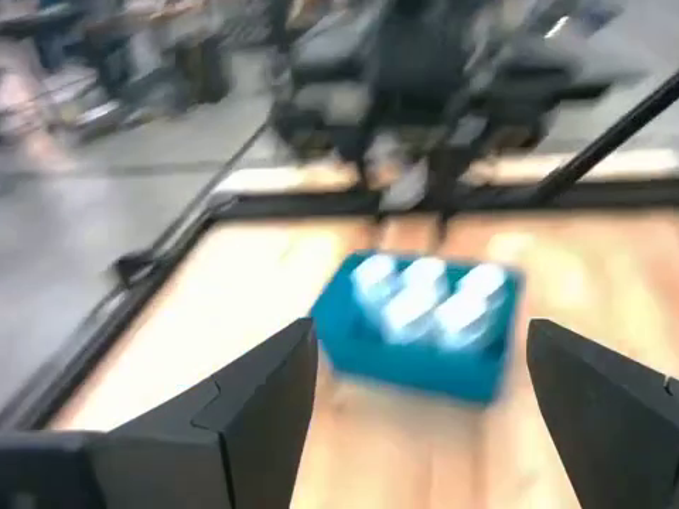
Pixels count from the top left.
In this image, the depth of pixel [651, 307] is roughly 45.6 centimeters.
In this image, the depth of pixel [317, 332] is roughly 44.5 centimeters.
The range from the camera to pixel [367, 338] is 48.1 centimeters.
